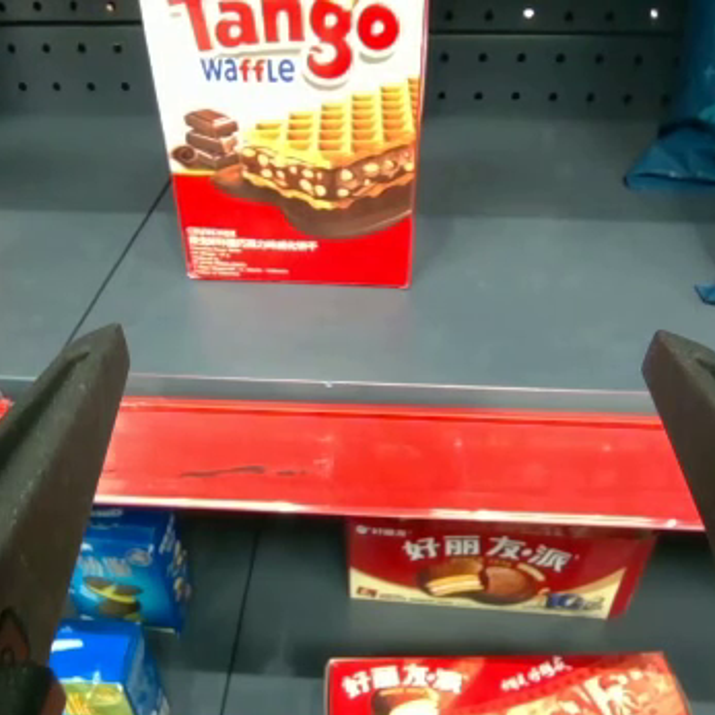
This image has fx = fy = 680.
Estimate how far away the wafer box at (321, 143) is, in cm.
27.8
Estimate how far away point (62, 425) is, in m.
0.101
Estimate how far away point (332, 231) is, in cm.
29.8
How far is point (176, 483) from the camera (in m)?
0.255
